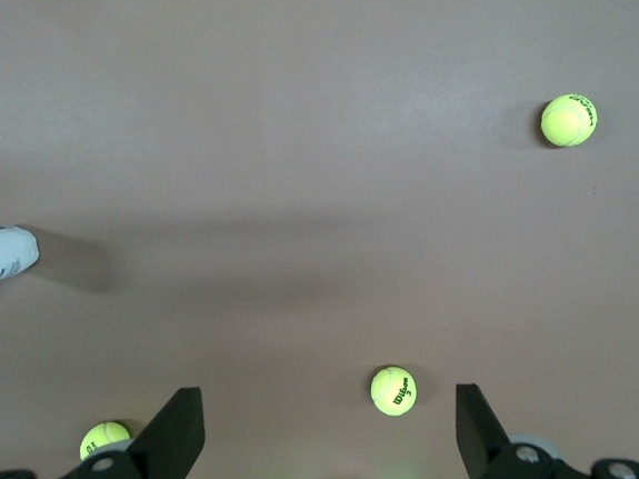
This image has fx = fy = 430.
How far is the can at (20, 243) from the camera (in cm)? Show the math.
Actual size ≈ 6.4 cm
Edge pixels: (20, 228), (20, 272)
Size in pixels = 272 - 228 = 44 px
Depth = focal length * actual size / size in pixels = 430 * 6.4 / 44 = 62.5 cm
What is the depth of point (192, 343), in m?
0.673
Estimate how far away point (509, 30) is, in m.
0.576
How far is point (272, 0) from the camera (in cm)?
57.5
